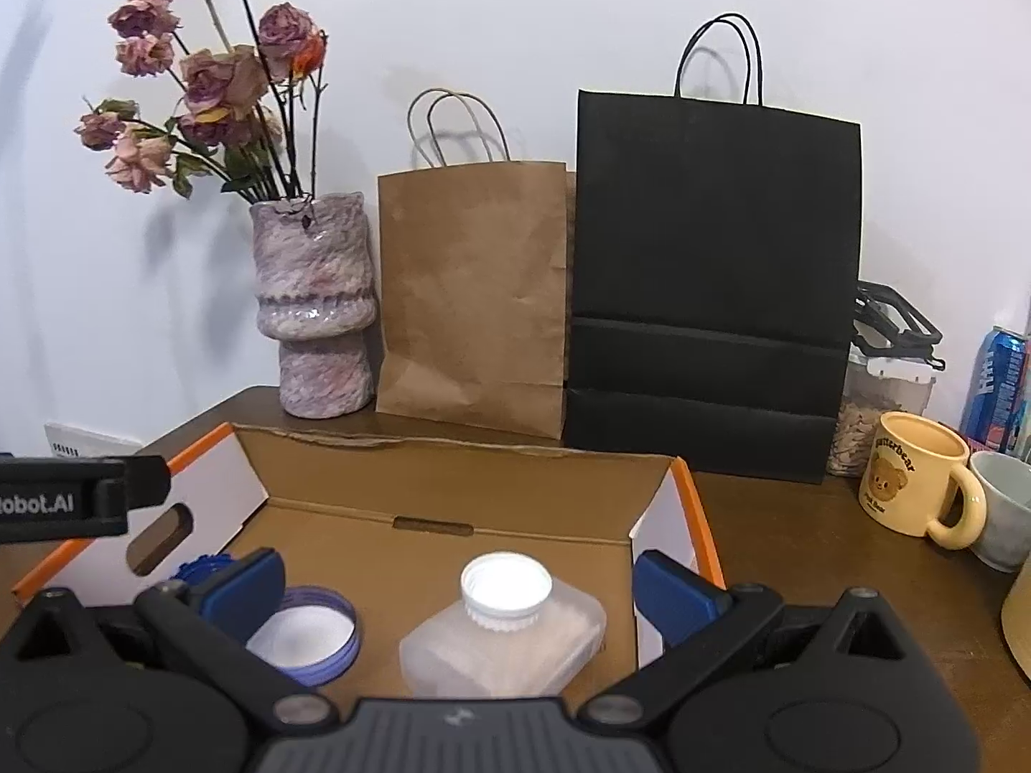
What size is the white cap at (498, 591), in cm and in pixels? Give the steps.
Actual size ≈ 4.1 cm
Edge pixels: (462, 591), (551, 591)
Apparent size = 551 − 462 = 89 px
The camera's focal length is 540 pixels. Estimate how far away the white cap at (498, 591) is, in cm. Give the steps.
Depth = focal length × actual size / apparent size = 540 × 4.1 / 89 = 24.9 cm
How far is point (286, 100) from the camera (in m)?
0.413
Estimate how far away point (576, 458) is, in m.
0.343
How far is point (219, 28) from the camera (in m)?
0.397
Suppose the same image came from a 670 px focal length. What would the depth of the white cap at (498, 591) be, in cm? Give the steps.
Depth = focal length × actual size / apparent size = 670 × 4.1 / 89 = 30.9 cm
